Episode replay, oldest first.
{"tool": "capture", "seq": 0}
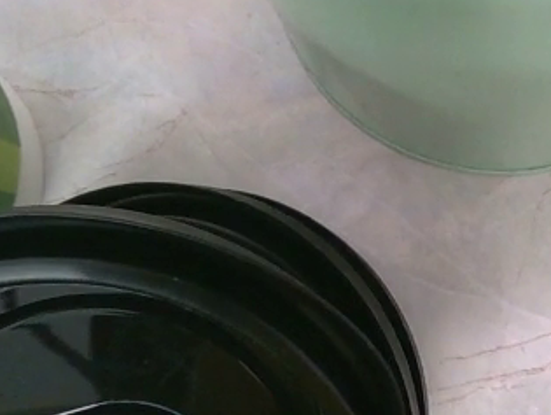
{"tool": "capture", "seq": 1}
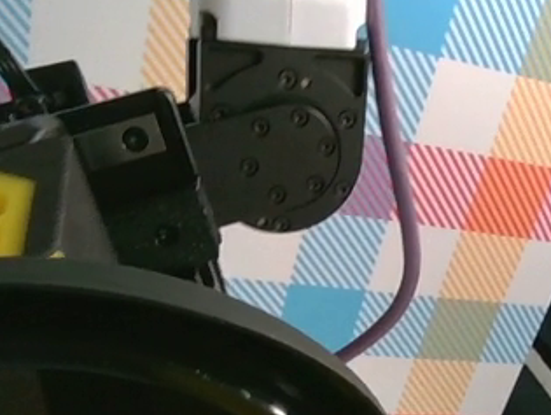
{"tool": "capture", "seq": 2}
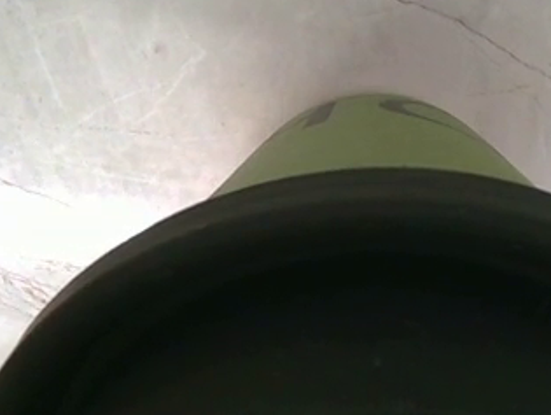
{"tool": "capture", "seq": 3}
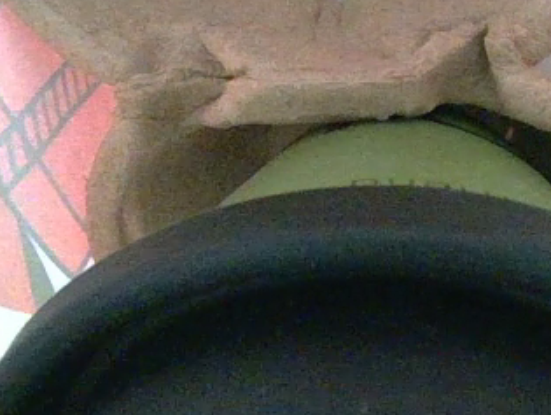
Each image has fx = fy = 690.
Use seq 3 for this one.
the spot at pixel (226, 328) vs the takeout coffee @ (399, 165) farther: The takeout coffee @ (399, 165).
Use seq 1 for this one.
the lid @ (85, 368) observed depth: 66 mm.
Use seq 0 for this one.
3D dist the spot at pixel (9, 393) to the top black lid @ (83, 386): 11 mm.
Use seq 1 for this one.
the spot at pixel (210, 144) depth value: 225 mm.
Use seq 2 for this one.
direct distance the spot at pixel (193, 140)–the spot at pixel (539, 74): 83 mm.
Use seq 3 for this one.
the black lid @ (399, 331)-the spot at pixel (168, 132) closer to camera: The black lid @ (399, 331).
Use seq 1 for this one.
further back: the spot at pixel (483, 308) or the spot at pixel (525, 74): The spot at pixel (483, 308).
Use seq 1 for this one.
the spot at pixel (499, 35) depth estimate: 630 mm.
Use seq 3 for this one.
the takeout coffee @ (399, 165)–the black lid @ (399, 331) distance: 42 mm.
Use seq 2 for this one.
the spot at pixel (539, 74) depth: 153 mm.
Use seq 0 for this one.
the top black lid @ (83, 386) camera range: 107 mm.
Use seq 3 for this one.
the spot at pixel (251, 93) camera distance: 115 mm.
